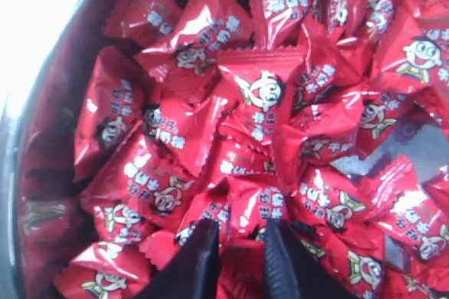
### How far is the red candy at [115, 96] from the end effector fingertips?
6.7 cm

